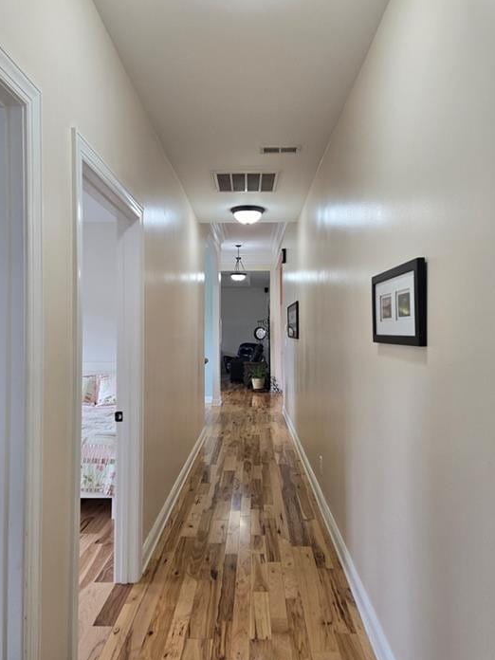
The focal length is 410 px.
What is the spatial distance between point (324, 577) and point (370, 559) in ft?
1.89

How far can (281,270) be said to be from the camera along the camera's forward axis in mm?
7437

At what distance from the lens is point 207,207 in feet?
14.3

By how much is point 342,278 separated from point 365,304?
0.53 meters

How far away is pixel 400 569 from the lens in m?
1.50

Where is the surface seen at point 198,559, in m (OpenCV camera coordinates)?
(-0.30, 1.41, 2.52)

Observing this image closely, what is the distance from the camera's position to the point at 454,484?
111 cm

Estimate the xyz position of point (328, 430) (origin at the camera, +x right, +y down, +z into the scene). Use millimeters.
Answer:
(575, 712, 2937)

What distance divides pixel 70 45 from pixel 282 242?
5.40 metres

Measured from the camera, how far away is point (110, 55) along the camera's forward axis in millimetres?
1817

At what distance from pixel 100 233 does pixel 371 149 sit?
12.7 feet

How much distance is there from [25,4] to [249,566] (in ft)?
8.93

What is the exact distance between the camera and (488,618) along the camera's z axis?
95 centimetres

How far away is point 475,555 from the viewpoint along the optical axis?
101 centimetres

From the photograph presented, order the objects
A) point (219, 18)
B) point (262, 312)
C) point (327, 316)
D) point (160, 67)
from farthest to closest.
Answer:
point (262, 312) → point (327, 316) → point (160, 67) → point (219, 18)

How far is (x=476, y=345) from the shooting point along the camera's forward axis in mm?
993

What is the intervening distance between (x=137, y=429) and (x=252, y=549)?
3.72 ft

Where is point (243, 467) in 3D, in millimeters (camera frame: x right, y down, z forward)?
(-46, 1427, 4250)

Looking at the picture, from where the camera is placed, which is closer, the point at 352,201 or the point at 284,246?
the point at 352,201

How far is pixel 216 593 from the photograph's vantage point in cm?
218

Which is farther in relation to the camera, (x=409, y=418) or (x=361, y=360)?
(x=361, y=360)

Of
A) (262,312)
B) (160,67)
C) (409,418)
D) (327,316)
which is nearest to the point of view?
(409,418)

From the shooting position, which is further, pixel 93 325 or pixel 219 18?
pixel 93 325
